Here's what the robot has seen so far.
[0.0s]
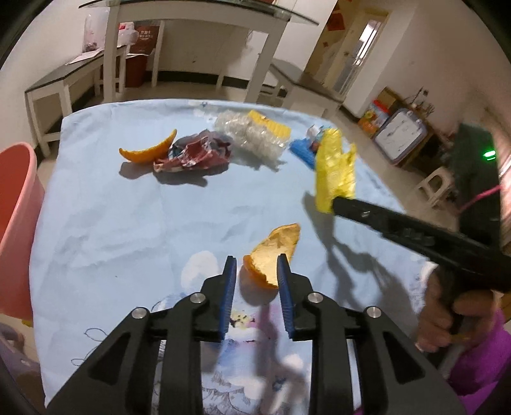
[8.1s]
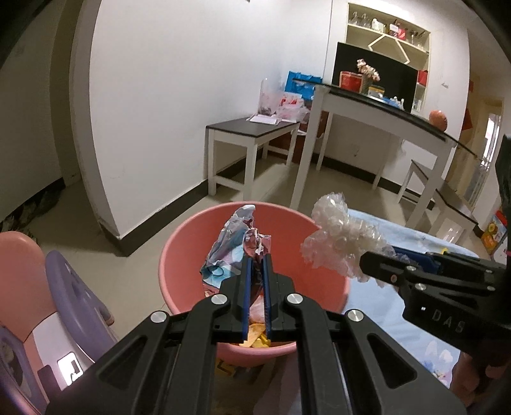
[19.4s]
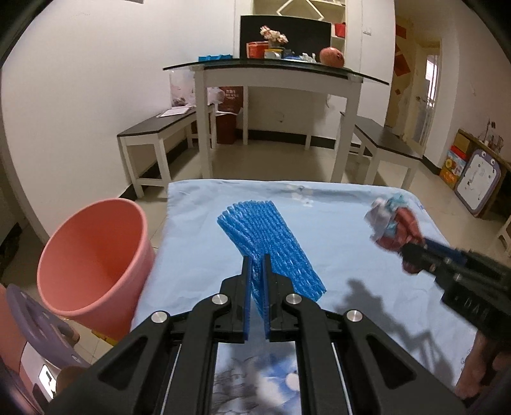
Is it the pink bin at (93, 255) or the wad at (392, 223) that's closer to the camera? wad
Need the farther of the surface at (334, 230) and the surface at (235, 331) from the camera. surface at (334, 230)
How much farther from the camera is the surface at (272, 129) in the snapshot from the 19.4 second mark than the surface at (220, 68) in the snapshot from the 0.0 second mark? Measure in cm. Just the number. 36.5
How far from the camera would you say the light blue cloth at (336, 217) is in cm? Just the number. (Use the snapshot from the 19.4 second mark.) 31.4
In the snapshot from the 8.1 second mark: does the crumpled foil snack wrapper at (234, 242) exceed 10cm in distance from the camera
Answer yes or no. Yes.
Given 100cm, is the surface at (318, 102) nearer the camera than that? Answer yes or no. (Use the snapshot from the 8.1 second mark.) Yes.
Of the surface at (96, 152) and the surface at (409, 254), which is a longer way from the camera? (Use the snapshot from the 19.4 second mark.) surface at (96, 152)
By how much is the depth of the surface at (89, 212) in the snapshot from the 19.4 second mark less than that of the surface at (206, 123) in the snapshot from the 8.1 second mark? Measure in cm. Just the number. 72.3
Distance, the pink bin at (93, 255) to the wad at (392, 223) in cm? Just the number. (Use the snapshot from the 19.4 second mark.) 46.3
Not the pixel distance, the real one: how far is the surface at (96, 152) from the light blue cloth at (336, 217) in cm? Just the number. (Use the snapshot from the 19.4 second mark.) 107.5
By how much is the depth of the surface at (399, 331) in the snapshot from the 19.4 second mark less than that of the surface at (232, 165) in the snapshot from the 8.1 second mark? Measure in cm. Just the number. 126.0
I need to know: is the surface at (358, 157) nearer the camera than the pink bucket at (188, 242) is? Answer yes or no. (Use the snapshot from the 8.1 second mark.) No.
